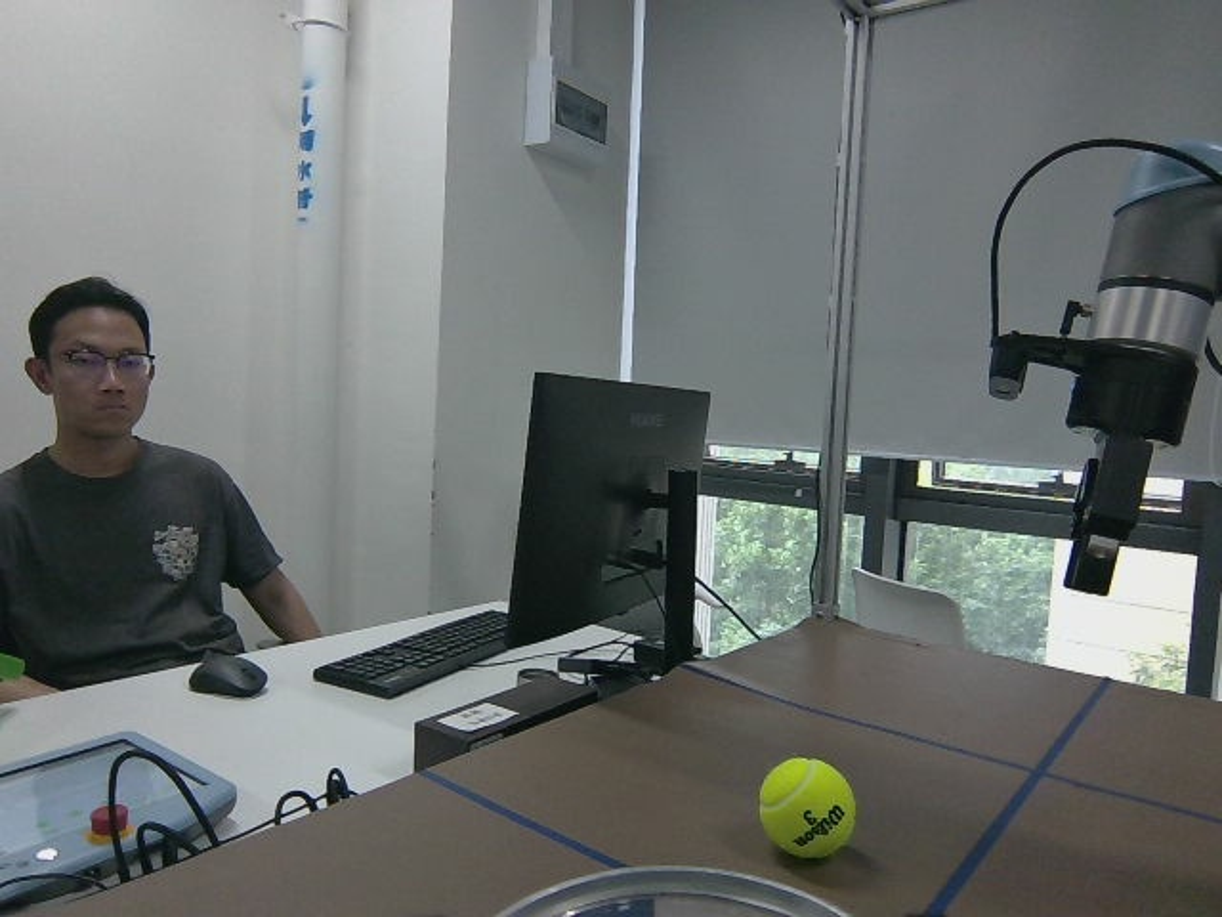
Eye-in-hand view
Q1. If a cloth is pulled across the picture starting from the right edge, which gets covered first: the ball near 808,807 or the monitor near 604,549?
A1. the ball

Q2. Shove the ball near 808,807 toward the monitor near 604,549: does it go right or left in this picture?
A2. left

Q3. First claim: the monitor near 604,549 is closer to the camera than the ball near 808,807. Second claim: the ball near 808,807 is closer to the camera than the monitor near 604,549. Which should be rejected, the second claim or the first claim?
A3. the first claim

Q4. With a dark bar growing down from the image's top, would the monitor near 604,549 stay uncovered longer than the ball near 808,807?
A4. no

